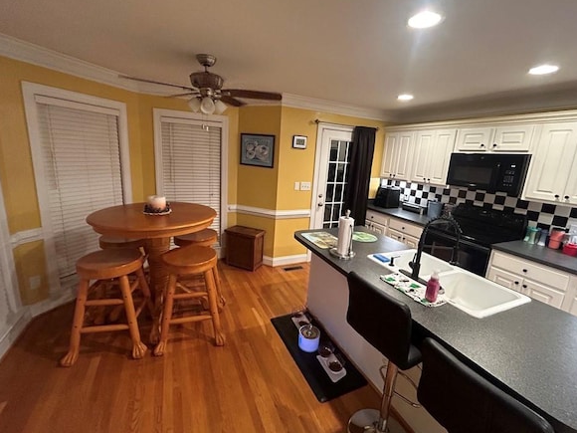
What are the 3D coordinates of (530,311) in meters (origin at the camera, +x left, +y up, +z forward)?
(-1.20, -0.46, 1.25)

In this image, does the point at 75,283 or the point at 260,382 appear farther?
the point at 75,283

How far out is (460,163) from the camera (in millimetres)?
2919

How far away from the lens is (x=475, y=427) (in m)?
0.79

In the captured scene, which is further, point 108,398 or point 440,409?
point 108,398

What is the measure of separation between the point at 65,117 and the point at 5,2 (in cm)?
113

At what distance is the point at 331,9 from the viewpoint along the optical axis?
1.23 m

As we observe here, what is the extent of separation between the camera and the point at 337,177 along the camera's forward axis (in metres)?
3.79

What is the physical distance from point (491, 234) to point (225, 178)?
3294 millimetres

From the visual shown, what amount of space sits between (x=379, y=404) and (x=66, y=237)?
307 cm

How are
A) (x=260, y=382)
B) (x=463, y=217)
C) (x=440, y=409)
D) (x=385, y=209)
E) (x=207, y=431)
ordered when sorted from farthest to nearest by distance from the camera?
(x=385, y=209) > (x=463, y=217) > (x=260, y=382) > (x=207, y=431) > (x=440, y=409)

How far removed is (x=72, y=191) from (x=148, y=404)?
2.07 m

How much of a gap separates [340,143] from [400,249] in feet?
7.01

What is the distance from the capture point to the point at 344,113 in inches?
139

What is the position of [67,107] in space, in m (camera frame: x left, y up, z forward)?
(2.05, 1.02, 2.25)

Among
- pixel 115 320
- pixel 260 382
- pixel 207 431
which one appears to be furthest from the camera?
pixel 115 320

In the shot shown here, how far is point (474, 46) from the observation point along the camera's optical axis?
5.01 feet

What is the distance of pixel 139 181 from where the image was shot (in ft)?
9.96

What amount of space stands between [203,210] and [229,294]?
1065 millimetres

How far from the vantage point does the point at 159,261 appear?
7.55ft

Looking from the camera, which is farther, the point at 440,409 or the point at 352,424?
the point at 352,424

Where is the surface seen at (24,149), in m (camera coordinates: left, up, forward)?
(2.18, 0.55, 2.01)

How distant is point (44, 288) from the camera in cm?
229
